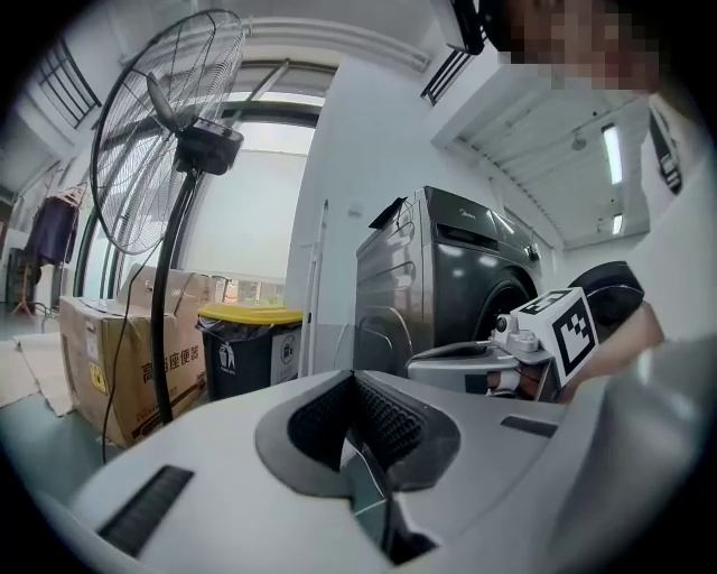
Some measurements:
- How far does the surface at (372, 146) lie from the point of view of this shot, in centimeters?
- 116.0 centimeters
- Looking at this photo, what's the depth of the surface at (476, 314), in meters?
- 0.300 meters
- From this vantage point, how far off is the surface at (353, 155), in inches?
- 43.2 inches
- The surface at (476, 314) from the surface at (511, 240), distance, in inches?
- 10.1 inches
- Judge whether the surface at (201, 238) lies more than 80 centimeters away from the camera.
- Yes
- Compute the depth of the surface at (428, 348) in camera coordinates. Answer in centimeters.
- 27.4 centimeters
